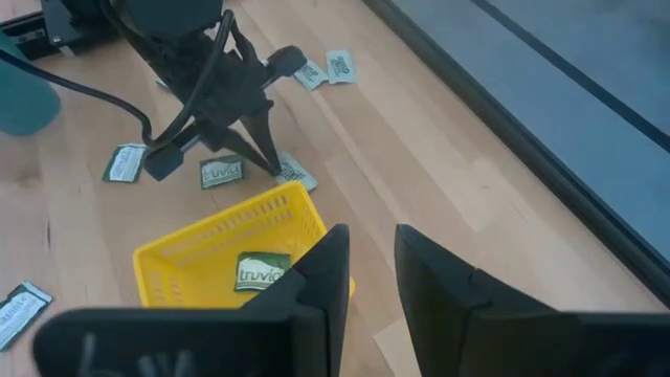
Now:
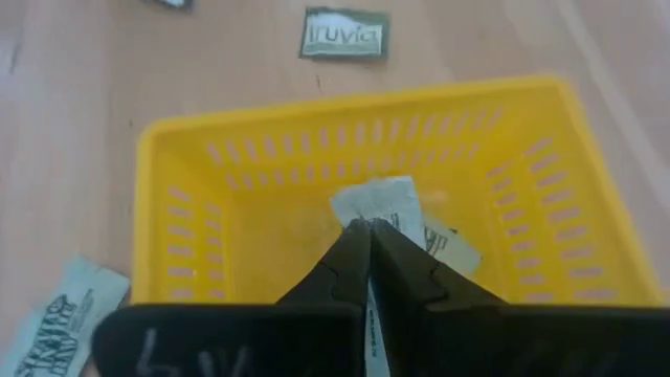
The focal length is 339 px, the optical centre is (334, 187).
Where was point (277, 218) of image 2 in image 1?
[206, 273]
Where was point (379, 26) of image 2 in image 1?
[239, 162]
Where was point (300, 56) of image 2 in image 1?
[202, 188]
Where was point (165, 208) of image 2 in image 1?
[151, 280]
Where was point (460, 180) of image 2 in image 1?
[288, 228]
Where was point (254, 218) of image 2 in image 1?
[195, 276]
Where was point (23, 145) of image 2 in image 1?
[68, 278]
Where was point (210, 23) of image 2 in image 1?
[151, 185]
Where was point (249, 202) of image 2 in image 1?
[190, 270]
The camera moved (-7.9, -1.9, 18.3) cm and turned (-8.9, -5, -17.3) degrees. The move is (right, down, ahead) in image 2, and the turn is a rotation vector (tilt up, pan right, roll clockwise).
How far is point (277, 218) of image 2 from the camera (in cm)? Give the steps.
Match in image 1: (206, 273)
Lens distortion: small
Without the rotation = (206, 273) rotated by (8.9, 5, 17.3) degrees = (229, 182)
Shift in x = 229 − 277 = -48 px
Pixels from centre = 229 − 334 = -105 px
Depth = (focal length × move right − pixels from centre × move ahead) / shift = (339 × (-7.9) − (-105) × 18.3) / (-48) = (-2678.1 − (-1921.5)) / (-48) = -756.6 / (-48) = 15.8 cm
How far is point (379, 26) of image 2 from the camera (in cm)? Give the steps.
Match in image 1: (239, 162)
Lens distortion: small
Without the rotation = (239, 162) rotated by (8.9, 5, 17.3) degrees = (287, 86)
Shift in x = 287 − 379 = -92 px
Pixels from centre = 287 − 334 = -47 px
Depth = (focal length × move right − pixels from centre × move ahead) / shift = (339 × (-7.9) − (-47) × 18.3) / (-92) = (-2678.1 − (-860.1)) / (-92) = -1818 / (-92) = 19.8 cm
